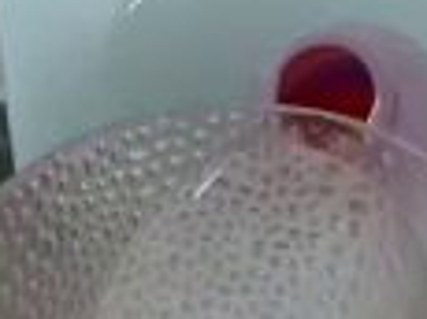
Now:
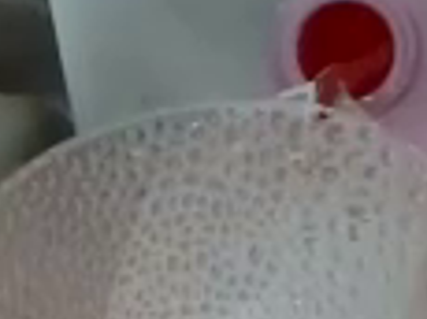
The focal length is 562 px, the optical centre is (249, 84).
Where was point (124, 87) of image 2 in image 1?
hidden
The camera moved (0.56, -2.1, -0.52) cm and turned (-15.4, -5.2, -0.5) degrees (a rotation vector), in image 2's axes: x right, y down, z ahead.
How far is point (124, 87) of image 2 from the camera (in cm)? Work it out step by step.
Match in image 1: hidden, so can't triangulate
Depth by eye ≈ 30.8 cm
